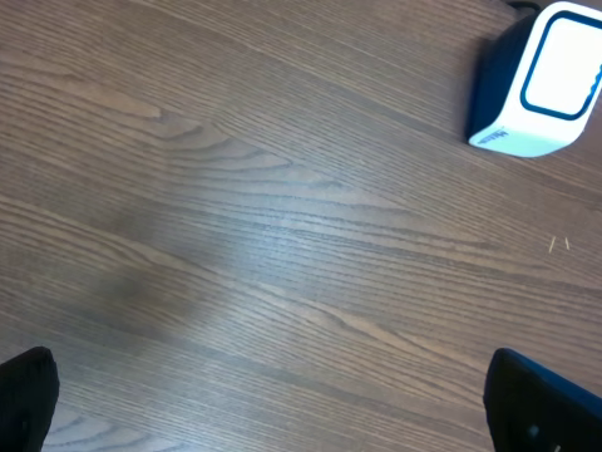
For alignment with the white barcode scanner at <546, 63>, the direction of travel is right.
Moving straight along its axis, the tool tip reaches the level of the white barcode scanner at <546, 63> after thirty-two centimetres.
